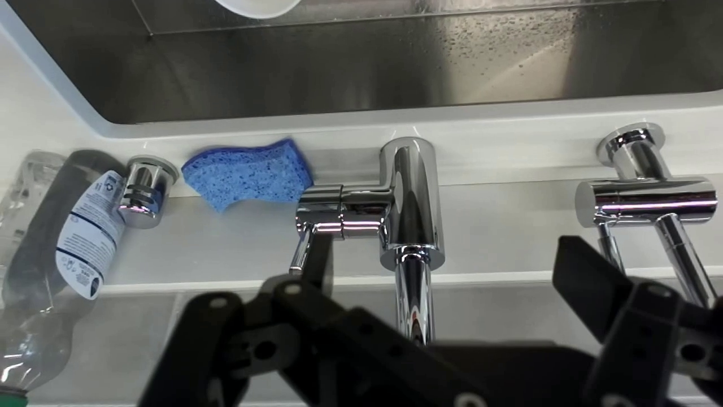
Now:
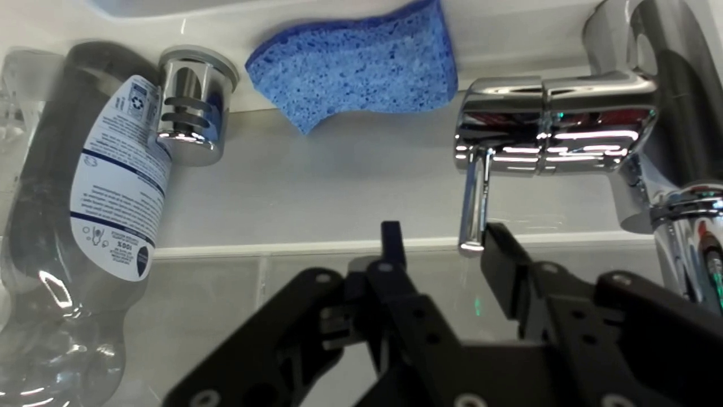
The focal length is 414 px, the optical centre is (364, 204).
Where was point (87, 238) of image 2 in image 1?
[64, 264]
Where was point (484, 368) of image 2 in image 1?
on the gripper
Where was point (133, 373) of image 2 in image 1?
[71, 373]
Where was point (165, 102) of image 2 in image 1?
[127, 187]
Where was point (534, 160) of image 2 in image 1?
[339, 230]
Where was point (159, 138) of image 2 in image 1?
[119, 208]
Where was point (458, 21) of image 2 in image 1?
[308, 152]
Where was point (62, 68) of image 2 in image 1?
[64, 164]
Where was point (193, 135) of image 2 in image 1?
[142, 208]
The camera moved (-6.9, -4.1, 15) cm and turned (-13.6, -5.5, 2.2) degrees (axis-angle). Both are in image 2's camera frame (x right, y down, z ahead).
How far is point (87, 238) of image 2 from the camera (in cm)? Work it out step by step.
In image 1: (64, 264)
Lens distortion: small
Corrected for the turn = (64, 264) rotated by (13.6, 5.5, -2.2) degrees = (124, 174)
Parallax in y = 174 − 238 = -64 px
Pixels from centre = 174 − 204 = -30 px
Depth = (focal length × move down − pixels from centre × move ahead) / parallax = (414 × (-4.1) − (-30) × 15) / (-64) = (-1697.4 − (-450)) / (-64) = -1247.4 / (-64) = 19.5 cm
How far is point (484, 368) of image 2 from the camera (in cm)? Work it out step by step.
In image 1: it moves with the camera, so can't triangulate
Depth ≈ 8.1 cm
